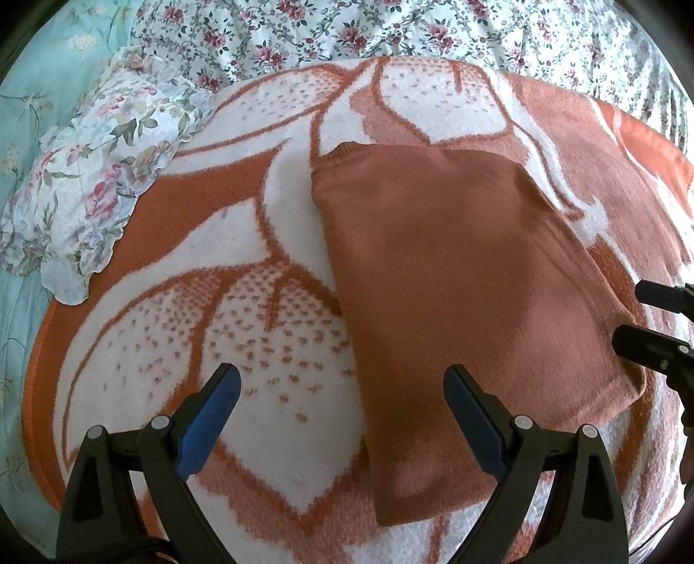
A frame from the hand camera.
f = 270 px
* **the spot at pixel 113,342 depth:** 21.6 centimeters
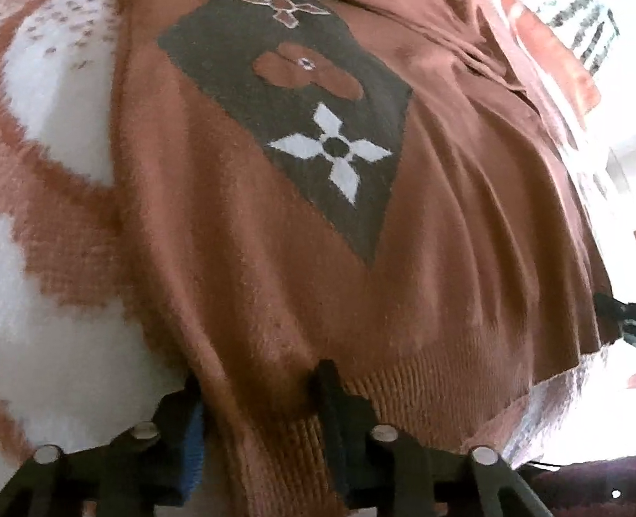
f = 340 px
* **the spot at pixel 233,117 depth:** 14.6 centimeters
